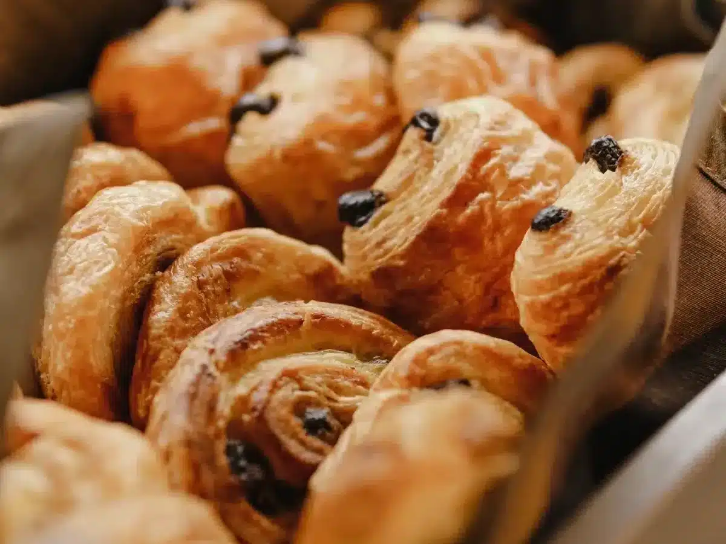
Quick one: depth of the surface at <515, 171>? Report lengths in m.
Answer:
0.24m
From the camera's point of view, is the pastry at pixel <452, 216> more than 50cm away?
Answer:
nope
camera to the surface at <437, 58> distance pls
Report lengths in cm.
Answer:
29cm
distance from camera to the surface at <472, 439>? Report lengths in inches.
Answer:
7in
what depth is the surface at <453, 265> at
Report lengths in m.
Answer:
0.24m
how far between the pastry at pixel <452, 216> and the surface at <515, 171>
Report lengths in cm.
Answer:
2cm
